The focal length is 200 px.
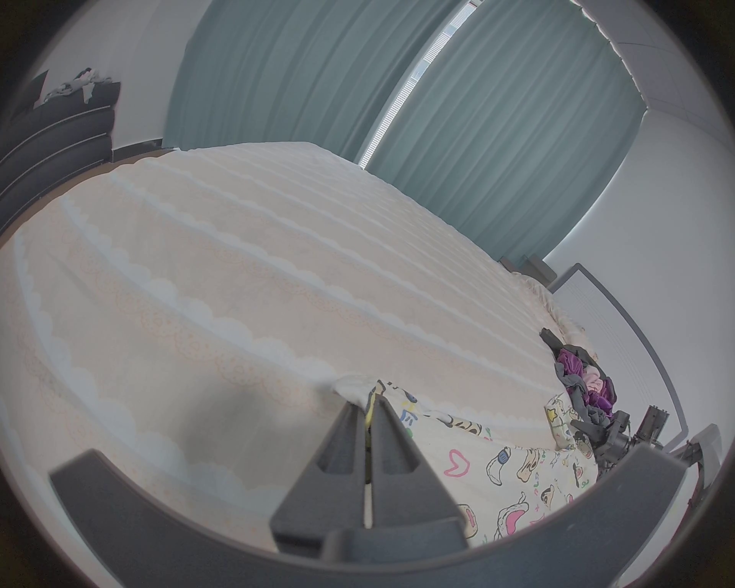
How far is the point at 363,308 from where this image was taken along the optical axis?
0.592ft

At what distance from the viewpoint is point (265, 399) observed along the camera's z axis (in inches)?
3.57

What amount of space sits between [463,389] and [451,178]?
1317 mm

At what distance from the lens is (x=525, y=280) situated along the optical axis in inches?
44.50

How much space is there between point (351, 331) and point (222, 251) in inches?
4.93

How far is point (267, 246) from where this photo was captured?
172 millimetres

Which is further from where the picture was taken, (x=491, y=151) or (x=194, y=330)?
(x=491, y=151)

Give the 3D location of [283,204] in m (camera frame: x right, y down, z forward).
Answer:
(-0.111, -0.119, 0.241)

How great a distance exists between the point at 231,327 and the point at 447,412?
169mm

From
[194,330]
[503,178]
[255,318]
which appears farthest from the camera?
[503,178]

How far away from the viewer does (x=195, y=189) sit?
0.566 feet

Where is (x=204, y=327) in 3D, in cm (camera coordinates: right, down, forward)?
(-9.6, 2.0, 9.7)

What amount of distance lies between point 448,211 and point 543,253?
3.529 ft

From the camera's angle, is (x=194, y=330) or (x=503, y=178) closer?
(x=194, y=330)

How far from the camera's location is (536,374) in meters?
0.295

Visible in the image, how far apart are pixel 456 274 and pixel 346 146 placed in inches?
43.16

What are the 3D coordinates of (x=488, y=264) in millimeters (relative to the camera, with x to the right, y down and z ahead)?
(549, -131, 802)

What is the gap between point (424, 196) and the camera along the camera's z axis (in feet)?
3.871

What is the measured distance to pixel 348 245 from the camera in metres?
0.248

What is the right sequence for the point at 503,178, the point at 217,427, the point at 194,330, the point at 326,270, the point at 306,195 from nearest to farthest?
the point at 217,427
the point at 194,330
the point at 326,270
the point at 306,195
the point at 503,178

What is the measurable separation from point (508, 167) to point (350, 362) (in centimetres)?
156.4

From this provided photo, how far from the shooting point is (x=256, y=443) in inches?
2.91
